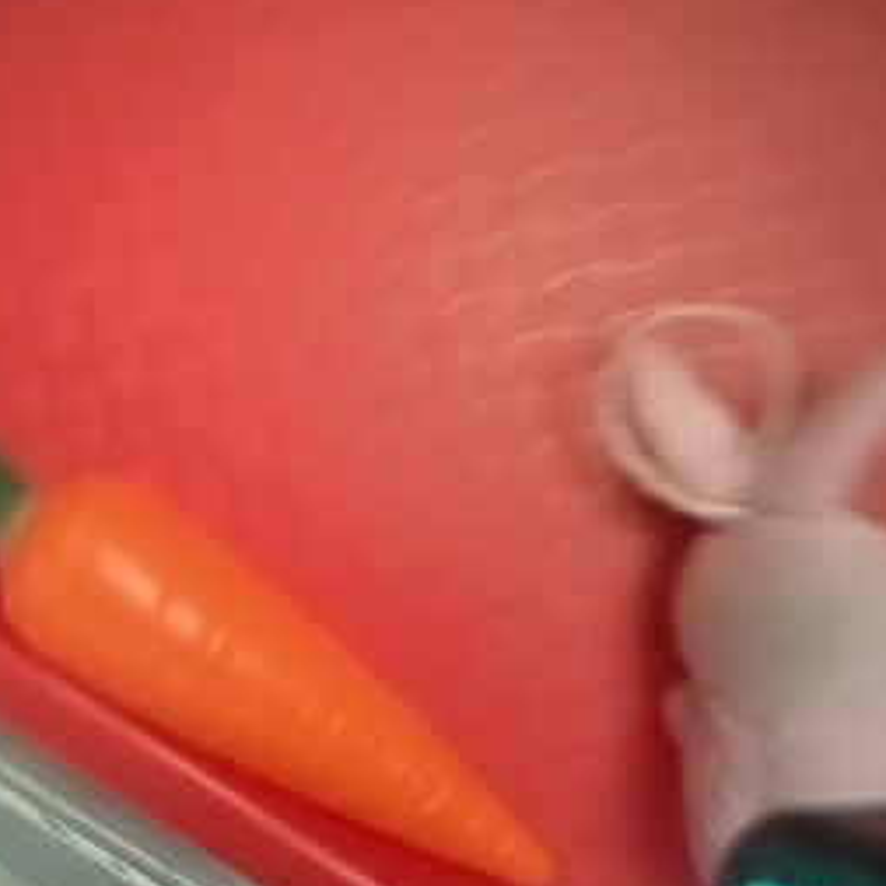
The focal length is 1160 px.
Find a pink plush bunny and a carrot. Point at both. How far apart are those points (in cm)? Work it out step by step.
Pink plush bunny: pixel (810, 618), depth ~ 15.0 cm
Carrot: pixel (131, 600), depth ~ 16.3 cm
Difference in the image plane ~ 9.1 cm
Depth difference = 16.3 - 15.0 = 1.3 cm
Straight-line distance = sqrt(difference in the image plane**2 + depth difference**2) = sqrt(9.1**2 + 1.3**2) = 9.2 cm
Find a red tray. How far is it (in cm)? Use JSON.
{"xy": [320, 68], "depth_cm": 18.4}
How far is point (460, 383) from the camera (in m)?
0.19
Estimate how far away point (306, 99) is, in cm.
18.5
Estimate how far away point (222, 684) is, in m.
0.17
